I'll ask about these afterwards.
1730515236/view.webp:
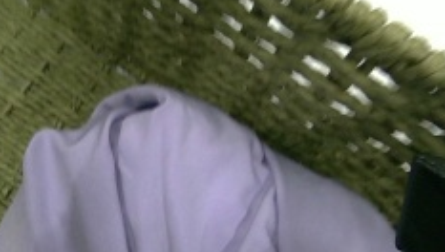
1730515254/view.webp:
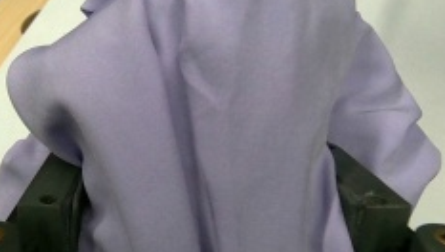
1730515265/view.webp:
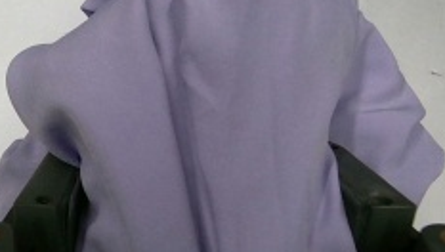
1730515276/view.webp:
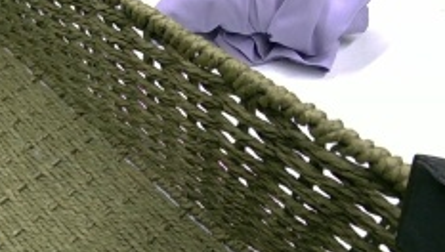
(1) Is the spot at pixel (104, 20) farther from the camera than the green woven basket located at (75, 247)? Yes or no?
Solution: no
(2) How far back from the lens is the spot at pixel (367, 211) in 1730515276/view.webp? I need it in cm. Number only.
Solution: 13.7
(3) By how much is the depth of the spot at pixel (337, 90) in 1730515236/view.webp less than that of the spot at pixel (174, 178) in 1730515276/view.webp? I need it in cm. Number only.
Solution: 11.5
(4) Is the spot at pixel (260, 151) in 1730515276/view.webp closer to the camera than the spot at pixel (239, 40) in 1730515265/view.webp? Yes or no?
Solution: no
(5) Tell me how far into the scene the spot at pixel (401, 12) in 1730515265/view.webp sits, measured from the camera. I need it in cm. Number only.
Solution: 23.7
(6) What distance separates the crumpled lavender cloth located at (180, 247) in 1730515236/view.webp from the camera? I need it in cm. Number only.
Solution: 10.9
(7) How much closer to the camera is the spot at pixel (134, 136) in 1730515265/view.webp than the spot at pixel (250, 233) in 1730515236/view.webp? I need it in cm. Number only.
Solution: 3.5
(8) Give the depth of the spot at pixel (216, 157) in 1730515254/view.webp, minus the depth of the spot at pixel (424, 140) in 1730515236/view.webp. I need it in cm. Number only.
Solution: -3.5
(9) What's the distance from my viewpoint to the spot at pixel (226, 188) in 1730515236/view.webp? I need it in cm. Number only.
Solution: 11.9
